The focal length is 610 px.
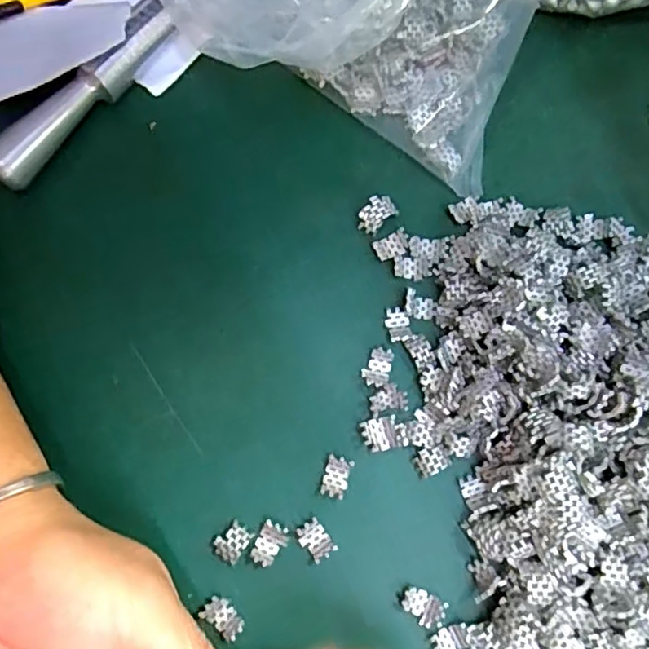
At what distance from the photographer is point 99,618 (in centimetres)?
19.4

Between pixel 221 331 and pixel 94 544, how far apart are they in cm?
10.4

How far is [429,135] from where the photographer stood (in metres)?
0.289

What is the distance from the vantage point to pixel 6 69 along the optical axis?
0.905ft

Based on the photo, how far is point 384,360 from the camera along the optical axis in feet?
0.886

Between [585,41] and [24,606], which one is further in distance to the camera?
[585,41]

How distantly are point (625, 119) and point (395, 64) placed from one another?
0.405ft

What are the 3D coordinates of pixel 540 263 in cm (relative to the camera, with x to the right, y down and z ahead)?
(9.3, -2.6, 26.4)

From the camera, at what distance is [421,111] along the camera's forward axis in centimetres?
28.8

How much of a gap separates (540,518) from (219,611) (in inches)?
5.27

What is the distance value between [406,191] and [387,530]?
0.153 meters

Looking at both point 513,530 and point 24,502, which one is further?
point 513,530

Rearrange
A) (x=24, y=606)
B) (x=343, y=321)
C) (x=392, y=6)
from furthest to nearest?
(x=343, y=321)
(x=392, y=6)
(x=24, y=606)

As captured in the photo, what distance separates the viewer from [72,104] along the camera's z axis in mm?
275

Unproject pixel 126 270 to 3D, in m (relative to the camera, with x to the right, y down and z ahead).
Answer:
(-0.091, -0.025, 0.281)

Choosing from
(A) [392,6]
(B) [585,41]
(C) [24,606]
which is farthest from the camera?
(B) [585,41]

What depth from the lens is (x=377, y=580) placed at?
255 millimetres

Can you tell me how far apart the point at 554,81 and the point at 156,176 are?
0.200 meters

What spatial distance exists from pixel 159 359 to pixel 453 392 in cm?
12.9

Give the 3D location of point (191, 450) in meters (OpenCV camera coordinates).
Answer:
(-0.057, 0.054, 0.263)

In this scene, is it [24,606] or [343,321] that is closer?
[24,606]

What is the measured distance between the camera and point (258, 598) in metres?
0.250

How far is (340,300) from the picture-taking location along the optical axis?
0.276 metres
